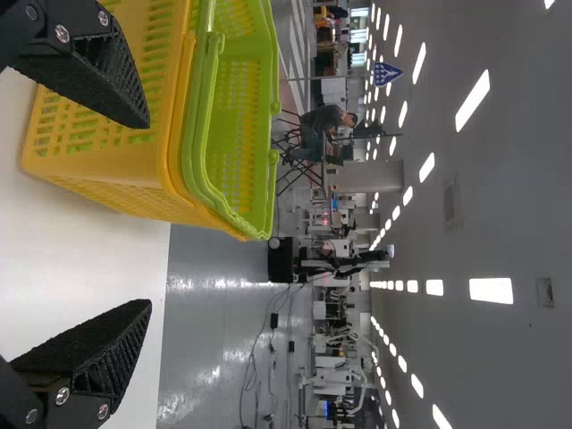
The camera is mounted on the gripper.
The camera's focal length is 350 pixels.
How far back from the lens is the spot at pixel (37, 248)? I need it in m. Answer in a sentence. -> The distance from the camera to the spot at pixel (37, 248) is 0.37 m.
Where along the depth axis is the spot at pixel (21, 297), counting from the camera? I need it in m. Answer in a sentence. -> By my estimate, the spot at pixel (21, 297) is 0.35 m from the camera.
Depth-wise, the spot at pixel (502, 258) or the spot at pixel (290, 155): which comes first? Answer in a sentence. -> Of the spot at pixel (502, 258) and the spot at pixel (290, 155), the camera is closer to the spot at pixel (502, 258).
Which of the spot at pixel (278, 279) and the spot at pixel (527, 28) is at the front, depth-wise? Answer in a sentence. -> Of the spot at pixel (278, 279) and the spot at pixel (527, 28), the one in front from the camera's view is the spot at pixel (527, 28).
From the viewpoint of this shot, is the spot at pixel (159, 415) under 0.86 m away? -> No.
